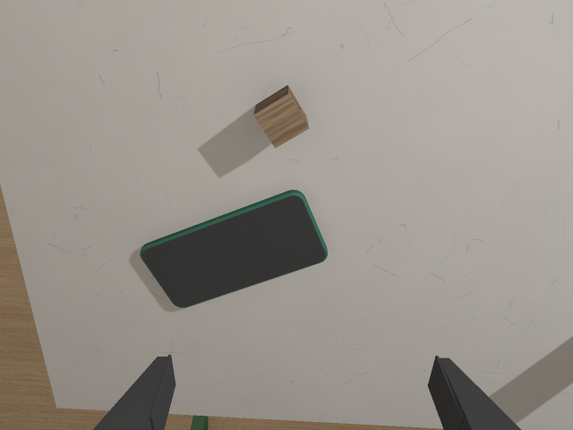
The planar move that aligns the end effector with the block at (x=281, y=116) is 0.3 inches to the left and 1.7 inches up.
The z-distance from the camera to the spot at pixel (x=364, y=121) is 12.1 inches.
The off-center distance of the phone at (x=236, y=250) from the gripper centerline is 1.7 inches to the left.
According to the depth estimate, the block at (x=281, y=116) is 10.9 inches from the camera.
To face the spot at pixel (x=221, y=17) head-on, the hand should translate 1.8 inches to the left and 3.9 inches up.
